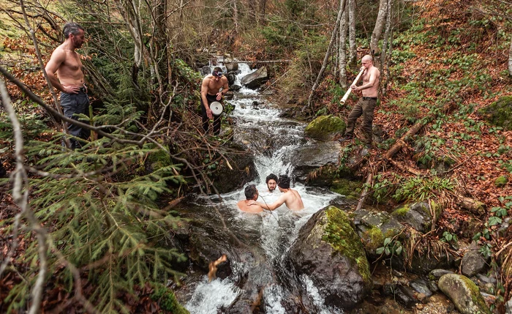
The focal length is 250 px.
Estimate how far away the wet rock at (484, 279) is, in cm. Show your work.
Opposite edges: (475, 276), (496, 282)
Actual size ≈ 32.5 cm
Size in the image = √((496 − 475)² + (282 − 276)²) = 22 px
Depth = focal length × actual size ÷ size in the image = 250 × 32.5 ÷ 22 = 369.3 cm
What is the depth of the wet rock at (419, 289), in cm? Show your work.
Opposite edges: (412, 280), (430, 295)
Actual size ≈ 36.6 cm
Size in the image = √((430 − 412)² + (295 − 280)²) = 23 px
Depth = focal length × actual size ÷ size in the image = 250 × 36.6 ÷ 23 = 397.8 cm
